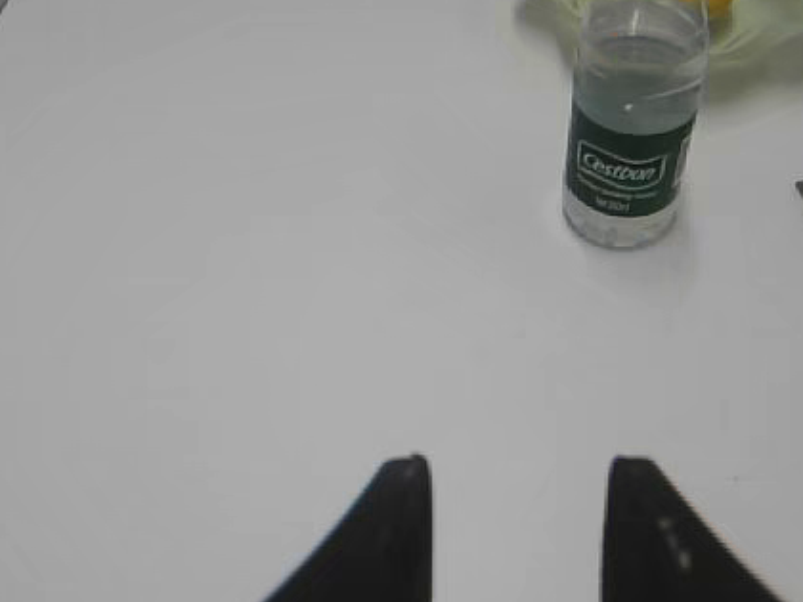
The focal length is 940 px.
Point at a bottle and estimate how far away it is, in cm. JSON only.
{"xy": [641, 60], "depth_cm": 39.6}
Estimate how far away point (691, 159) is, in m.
0.52
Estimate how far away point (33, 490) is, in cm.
37.9
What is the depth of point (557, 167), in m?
0.52
